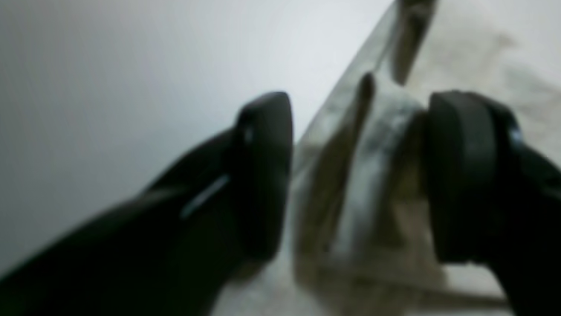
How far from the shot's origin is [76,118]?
134 millimetres

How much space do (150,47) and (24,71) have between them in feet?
0.12

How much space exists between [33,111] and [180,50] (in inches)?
1.76

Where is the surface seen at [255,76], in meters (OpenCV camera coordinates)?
(-0.008, -0.028, 0.141)

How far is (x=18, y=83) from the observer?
135 mm

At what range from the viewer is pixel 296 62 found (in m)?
0.14

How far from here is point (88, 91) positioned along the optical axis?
0.14 meters

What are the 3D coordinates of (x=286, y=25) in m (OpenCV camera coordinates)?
(0.003, -0.047, 0.145)

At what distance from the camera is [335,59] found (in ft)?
0.47

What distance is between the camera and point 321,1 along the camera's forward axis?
0.489ft

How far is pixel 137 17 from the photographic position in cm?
14.1

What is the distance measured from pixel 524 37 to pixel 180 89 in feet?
0.47

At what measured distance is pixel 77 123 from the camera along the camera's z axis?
0.13m

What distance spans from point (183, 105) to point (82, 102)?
0.092 feet

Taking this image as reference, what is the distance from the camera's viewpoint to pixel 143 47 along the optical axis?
13.9 cm

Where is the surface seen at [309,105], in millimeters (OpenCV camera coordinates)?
(10, -18, 139)

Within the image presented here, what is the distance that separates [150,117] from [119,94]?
0.01 metres

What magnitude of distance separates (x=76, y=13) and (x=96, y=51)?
0.01 metres
